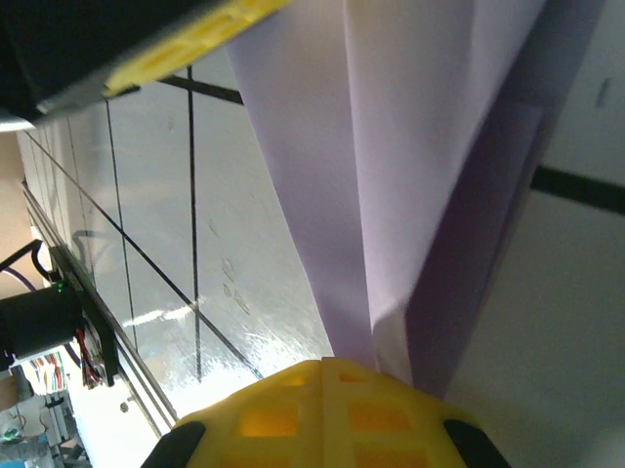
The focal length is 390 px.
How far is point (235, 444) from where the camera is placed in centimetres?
5.8

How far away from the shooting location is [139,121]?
7.19 inches

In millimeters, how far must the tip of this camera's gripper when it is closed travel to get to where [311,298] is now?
27

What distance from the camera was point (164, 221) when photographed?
7.39 inches

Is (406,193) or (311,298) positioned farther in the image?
(311,298)

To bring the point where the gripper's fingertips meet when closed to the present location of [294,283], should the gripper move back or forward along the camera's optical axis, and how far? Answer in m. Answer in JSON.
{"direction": "forward", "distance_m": 0.026}

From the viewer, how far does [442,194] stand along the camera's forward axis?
7.3cm

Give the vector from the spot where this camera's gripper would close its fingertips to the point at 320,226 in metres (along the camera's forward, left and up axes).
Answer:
(0.009, 0.000, 0.037)

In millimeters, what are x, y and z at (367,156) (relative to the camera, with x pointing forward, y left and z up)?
(83, -12, 18)

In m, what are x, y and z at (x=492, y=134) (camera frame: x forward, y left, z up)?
(0.064, -0.030, 0.017)

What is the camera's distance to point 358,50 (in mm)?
77

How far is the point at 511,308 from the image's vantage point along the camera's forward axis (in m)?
0.070

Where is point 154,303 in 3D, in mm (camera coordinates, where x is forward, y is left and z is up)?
(230, 94, -39)

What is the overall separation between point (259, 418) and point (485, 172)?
6.0cm

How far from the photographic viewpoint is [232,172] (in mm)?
131

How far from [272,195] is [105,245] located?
0.223m

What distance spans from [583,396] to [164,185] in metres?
0.168

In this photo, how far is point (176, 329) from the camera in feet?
0.689

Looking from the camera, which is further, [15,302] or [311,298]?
[15,302]

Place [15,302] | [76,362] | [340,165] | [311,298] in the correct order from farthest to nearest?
[76,362] → [15,302] → [311,298] → [340,165]

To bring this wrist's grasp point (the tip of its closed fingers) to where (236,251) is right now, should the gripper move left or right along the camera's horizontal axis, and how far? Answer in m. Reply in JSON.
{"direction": "left", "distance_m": 0.030}

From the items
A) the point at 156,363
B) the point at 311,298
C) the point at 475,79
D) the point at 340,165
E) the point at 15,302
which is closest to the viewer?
the point at 475,79

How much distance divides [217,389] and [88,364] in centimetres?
25.1

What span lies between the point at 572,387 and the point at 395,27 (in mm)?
71

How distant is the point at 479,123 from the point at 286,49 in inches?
2.19

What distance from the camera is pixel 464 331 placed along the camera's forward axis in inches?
3.07
